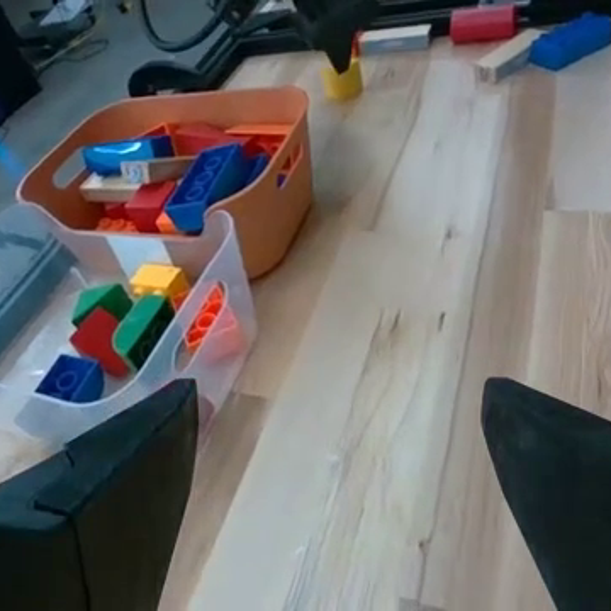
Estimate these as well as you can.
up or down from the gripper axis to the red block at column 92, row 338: down
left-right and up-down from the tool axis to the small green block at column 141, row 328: left: 10.0 cm / down: 6.9 cm
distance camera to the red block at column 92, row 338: 35.0 cm
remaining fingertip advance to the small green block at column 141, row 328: 21.3 cm
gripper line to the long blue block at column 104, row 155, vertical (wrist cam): up: 2.2 cm
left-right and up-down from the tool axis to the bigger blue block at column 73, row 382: left: 14.0 cm / down: 9.9 cm
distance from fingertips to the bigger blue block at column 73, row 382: 26.3 cm
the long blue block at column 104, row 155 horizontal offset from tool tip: left: 15.8 cm
